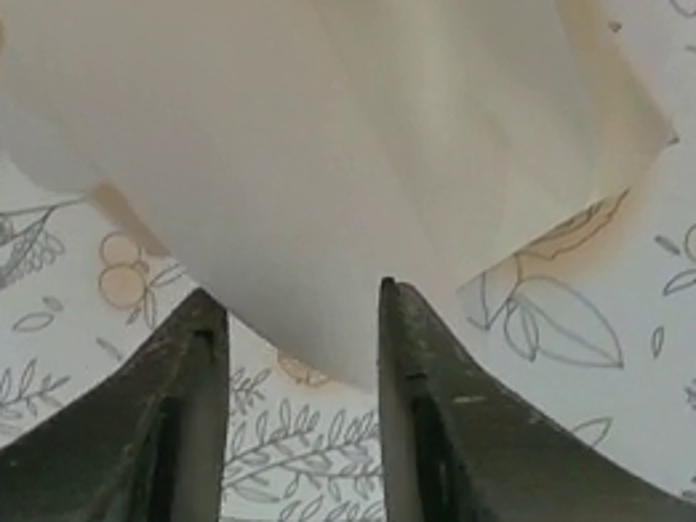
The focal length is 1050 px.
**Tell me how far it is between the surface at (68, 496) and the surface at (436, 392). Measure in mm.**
39 millimetres

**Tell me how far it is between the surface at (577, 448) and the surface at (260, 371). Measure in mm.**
134 millimetres

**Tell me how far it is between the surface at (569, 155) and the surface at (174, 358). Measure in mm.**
111 millimetres

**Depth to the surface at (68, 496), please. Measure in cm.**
7.9 centimetres

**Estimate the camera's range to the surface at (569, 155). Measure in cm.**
20.2 centimetres

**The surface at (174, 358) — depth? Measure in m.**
0.115 metres

